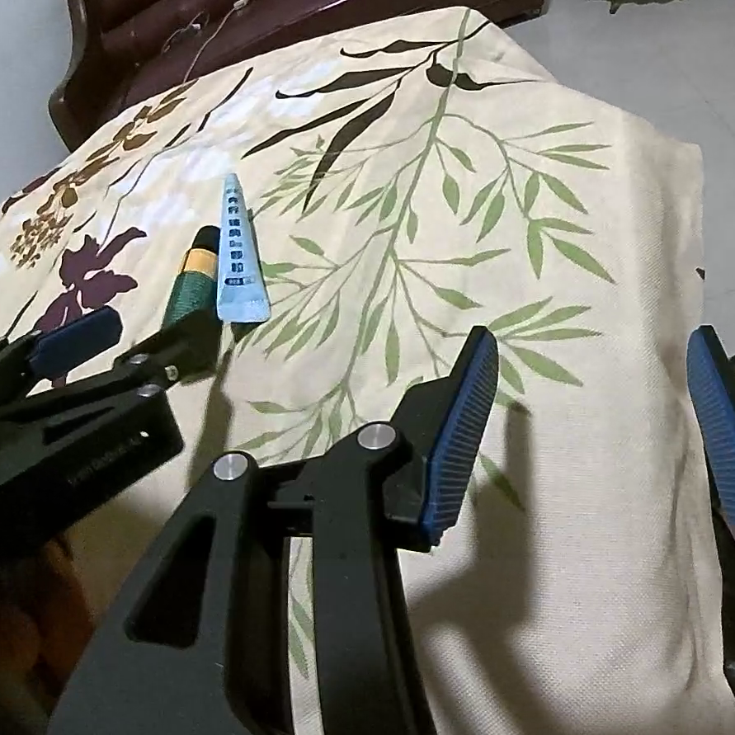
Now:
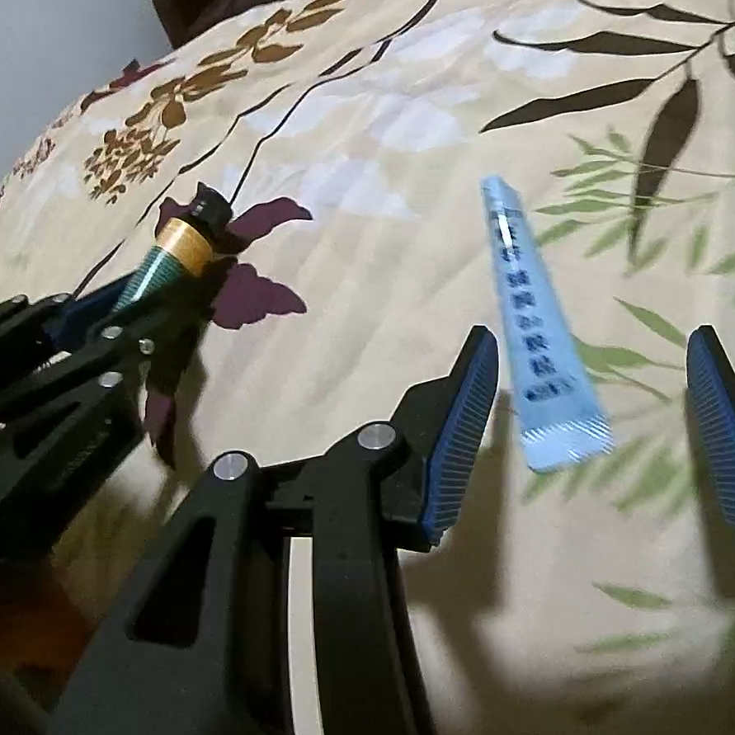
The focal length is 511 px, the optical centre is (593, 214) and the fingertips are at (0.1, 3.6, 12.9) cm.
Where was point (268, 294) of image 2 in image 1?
[118, 283]
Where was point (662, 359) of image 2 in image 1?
[306, 264]
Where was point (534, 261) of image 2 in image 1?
[244, 223]
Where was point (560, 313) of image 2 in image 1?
[256, 250]
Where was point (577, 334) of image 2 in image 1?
[263, 259]
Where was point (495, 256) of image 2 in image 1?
[225, 227]
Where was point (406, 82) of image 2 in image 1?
[213, 140]
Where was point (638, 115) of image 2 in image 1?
[340, 125]
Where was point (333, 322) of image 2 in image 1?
[149, 290]
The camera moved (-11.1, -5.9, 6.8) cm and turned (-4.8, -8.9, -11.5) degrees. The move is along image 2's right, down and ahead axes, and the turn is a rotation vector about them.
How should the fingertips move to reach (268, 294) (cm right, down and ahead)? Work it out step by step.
Same point in image 1: (118, 283)
Lens distortion: too large to triangulate
Depth ≈ 15.8 cm
Right of the camera ≈ -11.9 cm
Down from the camera ≈ 2.9 cm
Offset = (right, down, depth) − fingertips = (-11.9, 2.9, 15.8) − (0.1, 3.6, 12.9) = (-12.0, -0.7, 2.9) cm
Between the fingers? no
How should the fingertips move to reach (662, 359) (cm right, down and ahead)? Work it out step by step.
Same point in image 1: (306, 264)
Lens distortion: too large to triangulate
Depth ≈ 14.1 cm
Right of the camera = (x − centre x) × depth ÷ focal length = (662 − 593) × 14.1 ÷ 511 = 1.9 cm
Down from the camera = (y − centre y) × depth ÷ focal length = (359 − 214) × 14.1 ÷ 511 = 4.0 cm
Offset = (right, down, depth) − fingertips = (1.9, 4.0, 14.1) − (0.1, 3.6, 12.9) = (1.8, 0.4, 1.2) cm
Between the fingers? maybe
